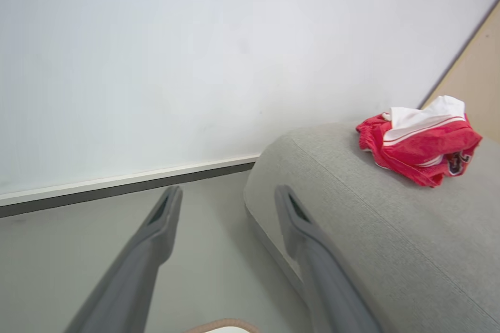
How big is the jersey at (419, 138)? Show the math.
Real size: about 15.8 cm
Edge pixels: (405, 107), (439, 184)
Size in pixels = sqrt((439 - 405)^2 + (184 - 107)^2) = 84 px
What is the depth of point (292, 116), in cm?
84.3
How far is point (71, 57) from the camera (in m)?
0.41
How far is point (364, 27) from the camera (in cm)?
71.2
